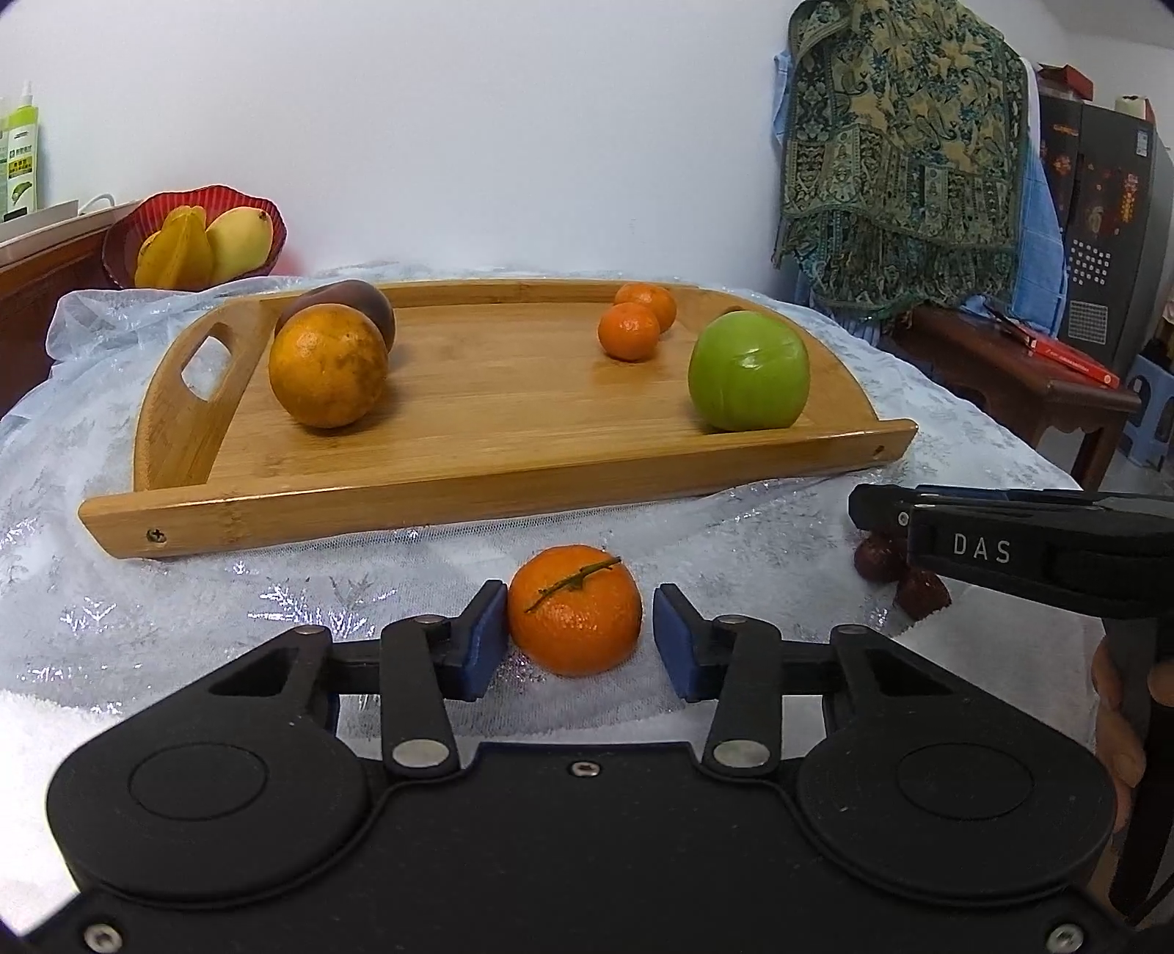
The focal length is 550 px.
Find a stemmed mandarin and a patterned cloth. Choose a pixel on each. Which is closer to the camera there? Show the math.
Stemmed mandarin: pixel (574, 623), depth ≈ 14.6 cm
Patterned cloth: pixel (903, 146), depth ≈ 65.5 cm
Comparison: 14.6 < 65.5
Answer: stemmed mandarin
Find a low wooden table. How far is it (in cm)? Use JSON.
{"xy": [1026, 381], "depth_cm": 50.8}
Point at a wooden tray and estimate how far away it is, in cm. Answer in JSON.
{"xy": [478, 506], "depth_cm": 19.0}
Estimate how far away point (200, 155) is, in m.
0.50
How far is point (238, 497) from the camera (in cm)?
15.4
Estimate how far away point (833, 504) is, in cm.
23.8
